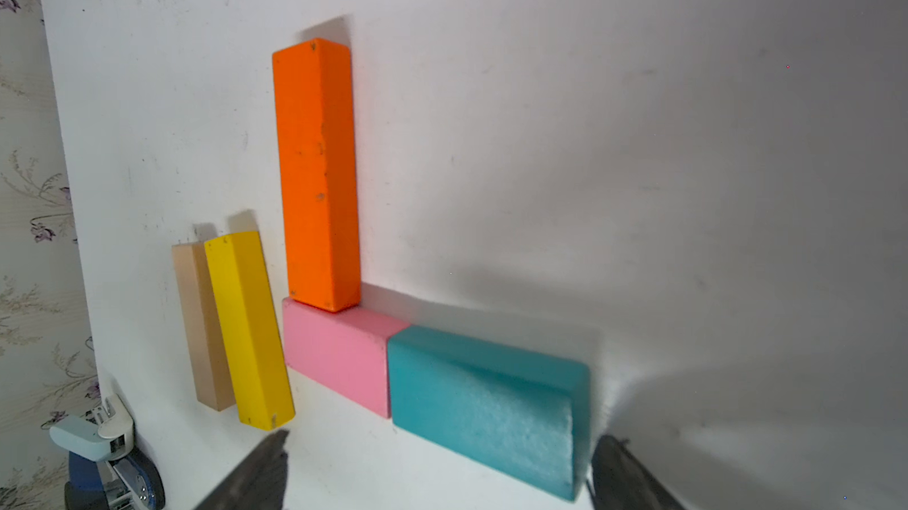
tool-frame move to the teal block at (491, 400) (centimeters) = 1.2 to the right, 0.7 up, 1.1 forward
the short pink block at (335, 346) lateral side relative to the gripper = left
forward fingertip travel left to the short pink block at (335, 346) (centimeters) = 4.3
